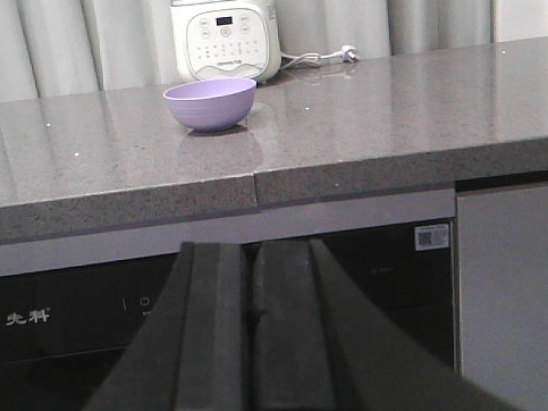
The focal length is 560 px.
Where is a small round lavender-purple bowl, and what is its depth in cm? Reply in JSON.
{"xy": [211, 105], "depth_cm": 74.5}
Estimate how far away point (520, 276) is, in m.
0.67
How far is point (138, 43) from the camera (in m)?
1.21
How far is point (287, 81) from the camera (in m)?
1.08
